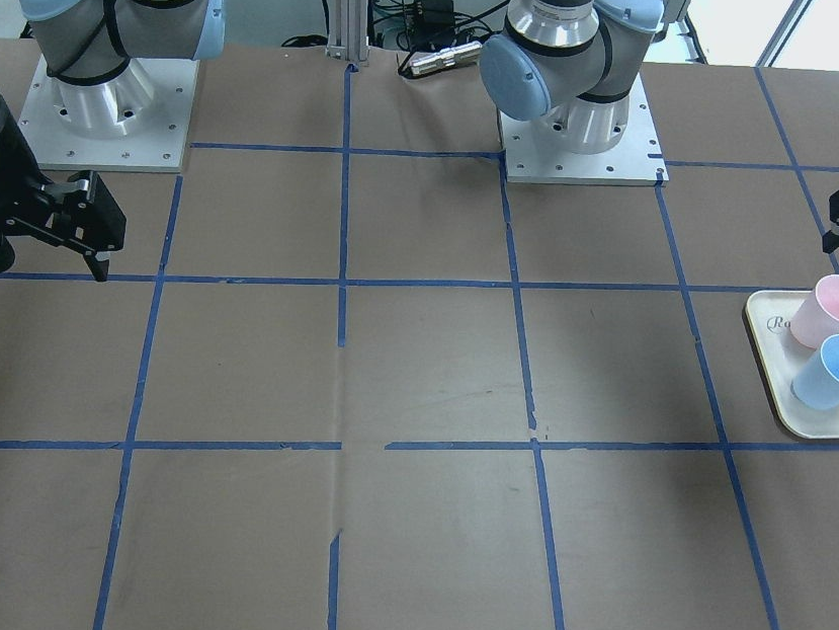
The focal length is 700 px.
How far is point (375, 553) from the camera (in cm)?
79.3
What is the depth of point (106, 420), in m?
0.857
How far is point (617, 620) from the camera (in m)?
0.767
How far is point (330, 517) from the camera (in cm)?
80.7
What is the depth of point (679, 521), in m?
0.827
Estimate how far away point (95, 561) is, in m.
0.773
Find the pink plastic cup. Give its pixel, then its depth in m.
(835, 305), 0.934 m
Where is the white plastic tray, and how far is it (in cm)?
(771, 315), 97.6 cm
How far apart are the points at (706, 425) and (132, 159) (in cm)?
88.5
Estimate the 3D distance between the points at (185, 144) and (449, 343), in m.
0.517
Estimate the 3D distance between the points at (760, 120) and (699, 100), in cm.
10.2
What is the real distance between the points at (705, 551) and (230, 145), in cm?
86.4
